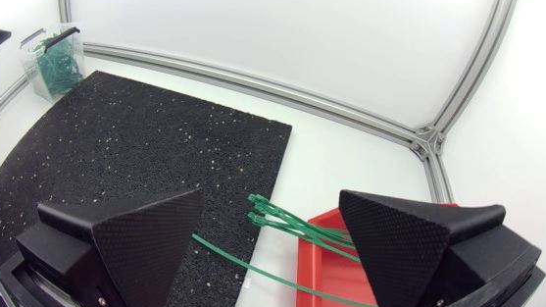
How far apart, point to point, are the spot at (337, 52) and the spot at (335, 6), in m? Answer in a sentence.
The actual distance between the spot at (337, 52) and the spot at (335, 6) is close to 0.107 m.
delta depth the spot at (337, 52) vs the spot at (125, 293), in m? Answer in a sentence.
How much farther the spot at (337, 52) is than the spot at (125, 293) from the camera: 0.400 m.
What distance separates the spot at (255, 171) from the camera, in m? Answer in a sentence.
The distance from the camera to the spot at (255, 171) is 0.368 m.
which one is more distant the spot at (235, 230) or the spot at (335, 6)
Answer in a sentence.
Of the spot at (235, 230) and the spot at (335, 6), the camera is farther from the spot at (335, 6).
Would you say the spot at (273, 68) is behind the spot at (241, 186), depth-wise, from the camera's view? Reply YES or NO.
YES
